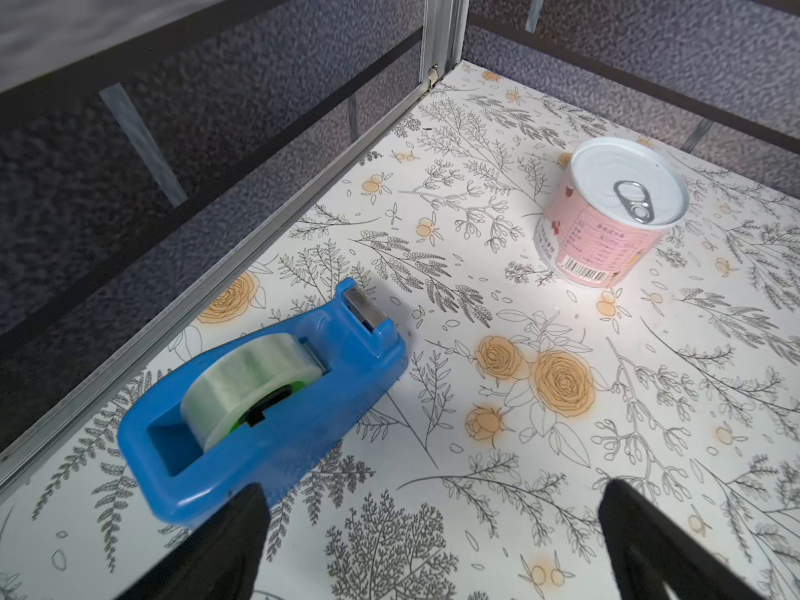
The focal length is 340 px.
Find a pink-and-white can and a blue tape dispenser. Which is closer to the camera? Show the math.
Pink-and-white can: at (620, 199), depth ≈ 20.5 cm
Blue tape dispenser: at (248, 413), depth ≈ 13.5 cm
Compare the depths: 13.5 < 20.5
Answer: blue tape dispenser
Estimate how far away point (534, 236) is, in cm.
26.2
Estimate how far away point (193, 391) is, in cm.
12.3
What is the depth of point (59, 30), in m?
0.143
